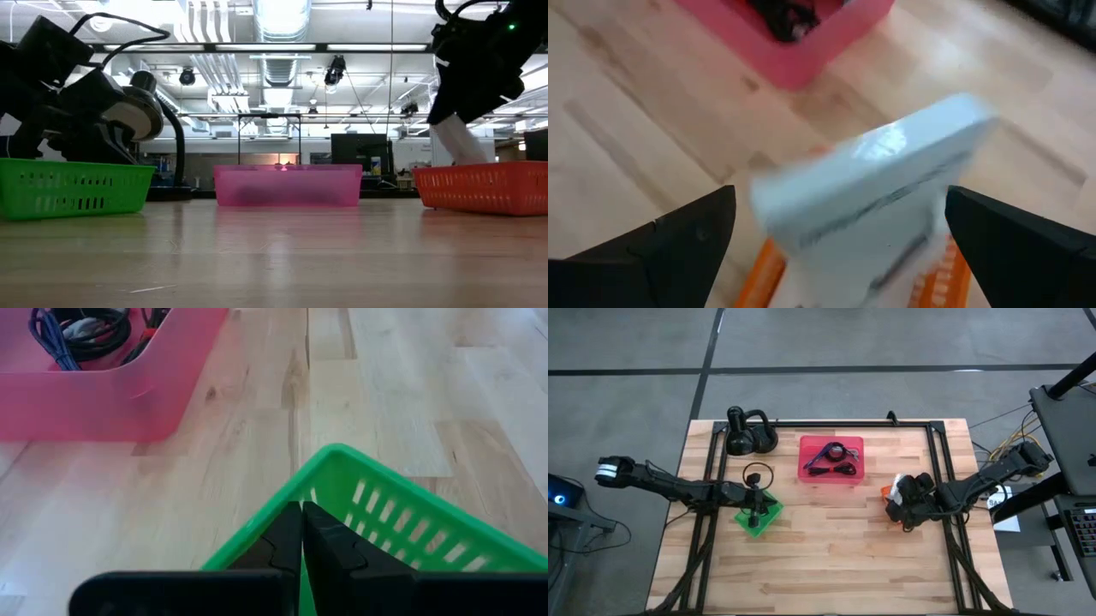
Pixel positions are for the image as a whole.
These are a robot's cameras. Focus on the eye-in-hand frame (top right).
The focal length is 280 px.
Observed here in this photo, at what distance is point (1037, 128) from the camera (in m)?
0.269

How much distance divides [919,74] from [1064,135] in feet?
0.492

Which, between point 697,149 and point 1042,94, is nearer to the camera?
point 697,149

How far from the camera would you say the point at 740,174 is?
23.2 centimetres

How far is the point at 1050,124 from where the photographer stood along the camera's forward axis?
27.2 centimetres

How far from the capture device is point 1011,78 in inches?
11.40

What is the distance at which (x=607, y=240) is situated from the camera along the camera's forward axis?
20.6cm

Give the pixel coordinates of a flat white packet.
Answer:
[873,185]

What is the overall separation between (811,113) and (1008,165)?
0.186 m

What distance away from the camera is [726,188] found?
10.0cm

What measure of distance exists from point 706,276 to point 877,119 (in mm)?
210

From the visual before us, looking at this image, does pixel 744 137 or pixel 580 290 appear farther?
pixel 744 137

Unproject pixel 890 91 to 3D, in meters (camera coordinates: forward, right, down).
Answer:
(0.273, 0.068, -0.062)

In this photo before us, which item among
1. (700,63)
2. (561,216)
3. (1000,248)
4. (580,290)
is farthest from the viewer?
(700,63)

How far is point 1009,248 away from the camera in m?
0.076

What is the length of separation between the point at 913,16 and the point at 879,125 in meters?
0.148

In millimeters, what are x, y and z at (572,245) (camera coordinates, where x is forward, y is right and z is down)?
(203, -183, 67)

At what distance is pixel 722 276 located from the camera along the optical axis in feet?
0.667
